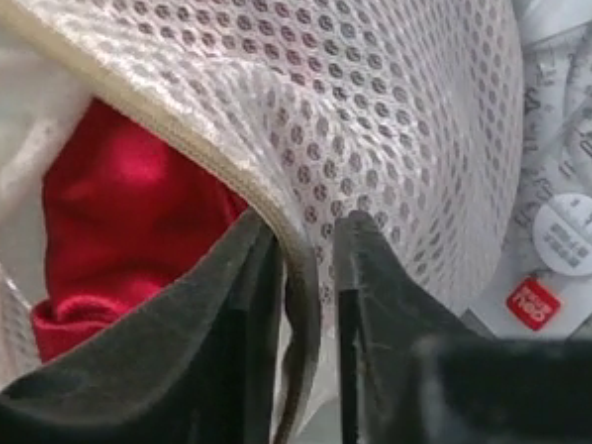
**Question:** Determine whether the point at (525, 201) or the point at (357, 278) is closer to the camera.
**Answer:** Pretty sure it's the point at (357, 278).

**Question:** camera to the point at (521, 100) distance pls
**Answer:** 23.7 cm, roughly.

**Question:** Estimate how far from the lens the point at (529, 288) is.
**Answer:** Somewhere near 25.6 cm.

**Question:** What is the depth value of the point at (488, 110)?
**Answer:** The depth is 22.5 cm.

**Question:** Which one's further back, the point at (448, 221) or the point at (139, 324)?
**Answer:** That's the point at (448, 221).

